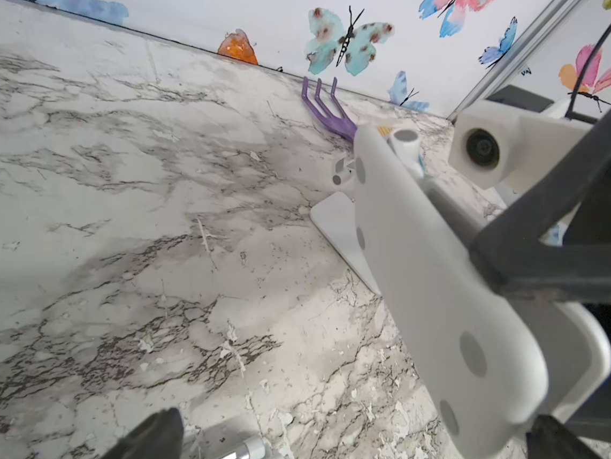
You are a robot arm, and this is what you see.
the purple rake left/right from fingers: 9 mm to the left
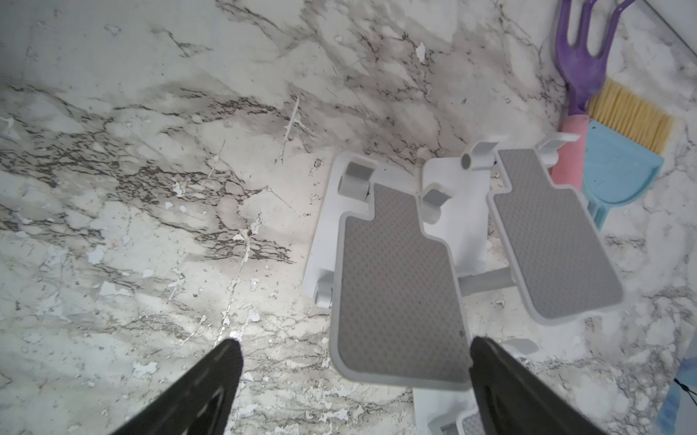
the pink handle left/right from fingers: 199 mm to the right
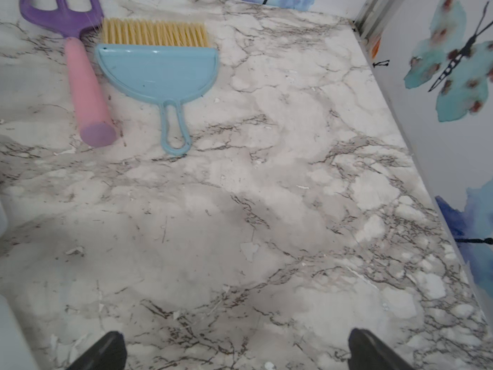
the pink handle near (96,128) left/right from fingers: 107 mm to the left
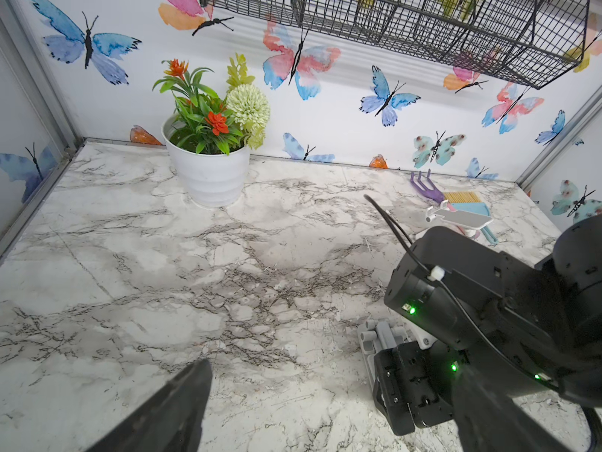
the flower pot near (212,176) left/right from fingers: 177 mm to the left
